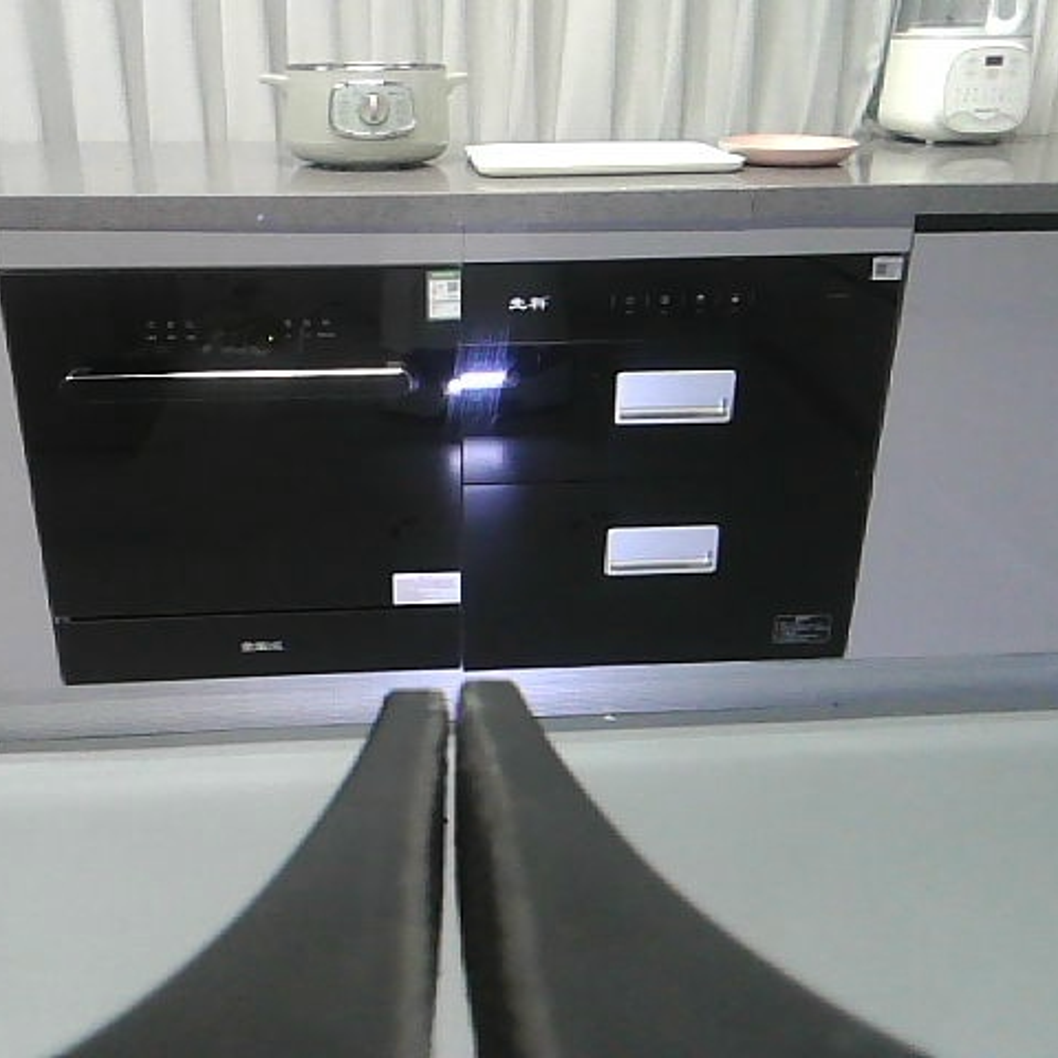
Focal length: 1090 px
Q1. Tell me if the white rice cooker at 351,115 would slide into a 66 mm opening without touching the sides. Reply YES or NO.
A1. NO

